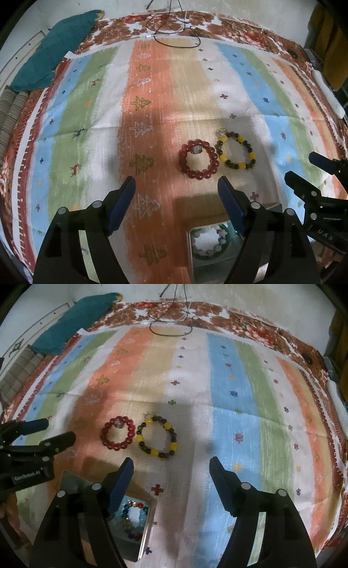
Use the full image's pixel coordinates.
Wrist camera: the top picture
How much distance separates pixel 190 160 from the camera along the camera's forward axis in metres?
0.223

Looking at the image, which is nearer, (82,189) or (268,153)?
(82,189)

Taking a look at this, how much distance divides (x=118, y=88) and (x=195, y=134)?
21.3 centimetres

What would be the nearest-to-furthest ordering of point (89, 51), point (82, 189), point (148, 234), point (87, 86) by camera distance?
point (148, 234), point (82, 189), point (87, 86), point (89, 51)

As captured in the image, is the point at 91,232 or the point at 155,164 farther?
the point at 155,164

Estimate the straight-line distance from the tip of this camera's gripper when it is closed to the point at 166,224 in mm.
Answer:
97

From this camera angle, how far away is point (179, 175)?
0.694ft

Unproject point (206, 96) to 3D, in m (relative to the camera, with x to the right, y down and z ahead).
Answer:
(0.068, -0.108, 0.285)

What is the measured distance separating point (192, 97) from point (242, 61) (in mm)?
309

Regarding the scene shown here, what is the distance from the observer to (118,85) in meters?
0.285

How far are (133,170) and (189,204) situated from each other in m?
0.106

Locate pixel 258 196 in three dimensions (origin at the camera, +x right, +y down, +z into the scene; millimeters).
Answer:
(153, 96, 202)

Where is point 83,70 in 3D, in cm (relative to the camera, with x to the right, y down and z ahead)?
(-31.5, -24.9, 32.3)

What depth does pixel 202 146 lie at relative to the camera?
23.5 centimetres

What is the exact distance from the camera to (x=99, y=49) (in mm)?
382

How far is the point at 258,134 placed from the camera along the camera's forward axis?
0.822ft

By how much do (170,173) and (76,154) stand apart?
0.189m

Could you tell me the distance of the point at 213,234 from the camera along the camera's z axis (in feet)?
0.562

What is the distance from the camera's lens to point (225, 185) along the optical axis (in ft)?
0.320

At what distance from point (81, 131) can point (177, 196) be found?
0.233 metres

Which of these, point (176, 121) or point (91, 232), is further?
point (176, 121)

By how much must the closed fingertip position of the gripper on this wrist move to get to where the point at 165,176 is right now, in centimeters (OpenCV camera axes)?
(-1.6, 1.7, 7.7)

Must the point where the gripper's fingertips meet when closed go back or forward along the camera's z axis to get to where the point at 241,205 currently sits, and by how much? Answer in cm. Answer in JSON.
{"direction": "back", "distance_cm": 5.9}

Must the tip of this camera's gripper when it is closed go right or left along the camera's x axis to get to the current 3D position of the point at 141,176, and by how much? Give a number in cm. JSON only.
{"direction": "left", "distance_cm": 5.5}

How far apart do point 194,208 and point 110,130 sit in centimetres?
20.3

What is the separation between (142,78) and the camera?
0.299 m

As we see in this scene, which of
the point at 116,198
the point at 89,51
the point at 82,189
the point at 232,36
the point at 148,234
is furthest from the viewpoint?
the point at 232,36
